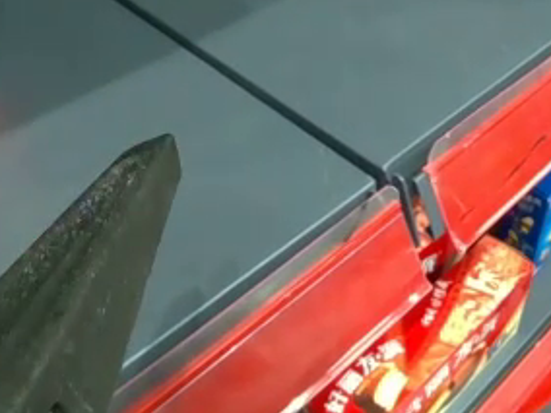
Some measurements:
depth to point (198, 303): 20.6 centimeters
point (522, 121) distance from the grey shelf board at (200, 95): 13.7 centimeters
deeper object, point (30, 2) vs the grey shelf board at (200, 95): point (30, 2)
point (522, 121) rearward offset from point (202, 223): 3.5 centimeters
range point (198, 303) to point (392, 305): 7.3 centimeters
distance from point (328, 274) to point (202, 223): 4.7 centimeters
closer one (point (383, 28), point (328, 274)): point (328, 274)
